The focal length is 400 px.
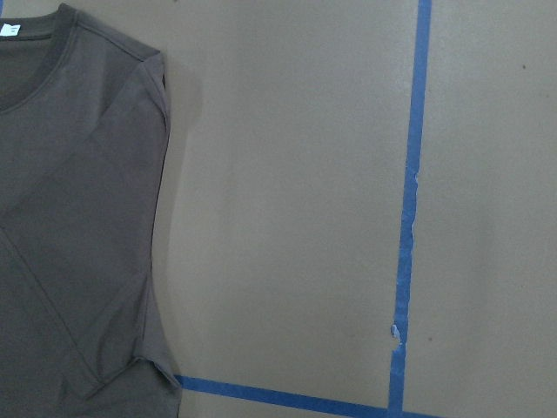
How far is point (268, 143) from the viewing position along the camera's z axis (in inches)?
13.02

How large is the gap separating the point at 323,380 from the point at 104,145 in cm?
26.5

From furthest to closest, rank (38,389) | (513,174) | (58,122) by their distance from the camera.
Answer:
(58,122), (38,389), (513,174)

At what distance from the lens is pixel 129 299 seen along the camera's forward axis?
0.323 m

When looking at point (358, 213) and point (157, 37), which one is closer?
point (358, 213)

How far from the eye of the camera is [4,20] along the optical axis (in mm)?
388

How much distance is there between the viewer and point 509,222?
0.293m

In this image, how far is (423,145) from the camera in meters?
0.310

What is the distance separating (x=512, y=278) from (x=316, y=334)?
5.78 inches

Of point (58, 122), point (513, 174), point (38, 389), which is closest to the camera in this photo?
point (513, 174)

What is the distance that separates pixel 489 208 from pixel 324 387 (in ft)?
0.589

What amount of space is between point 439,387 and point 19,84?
0.442 metres

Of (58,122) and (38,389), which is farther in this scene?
(58,122)

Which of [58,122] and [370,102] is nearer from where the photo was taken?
[370,102]

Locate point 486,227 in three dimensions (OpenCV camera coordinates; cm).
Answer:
(15.1, 1.5, 29.5)

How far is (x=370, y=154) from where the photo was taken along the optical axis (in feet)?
1.037

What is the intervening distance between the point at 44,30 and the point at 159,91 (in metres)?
0.138

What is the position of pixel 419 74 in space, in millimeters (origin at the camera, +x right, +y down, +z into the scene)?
(110, -105, 318)

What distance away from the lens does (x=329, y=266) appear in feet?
1.013

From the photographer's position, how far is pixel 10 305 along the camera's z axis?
342mm

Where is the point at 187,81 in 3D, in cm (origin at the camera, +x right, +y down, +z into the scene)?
(-8.0, -11.0, 35.0)

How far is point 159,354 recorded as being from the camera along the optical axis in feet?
1.038

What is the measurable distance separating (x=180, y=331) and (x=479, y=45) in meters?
0.326
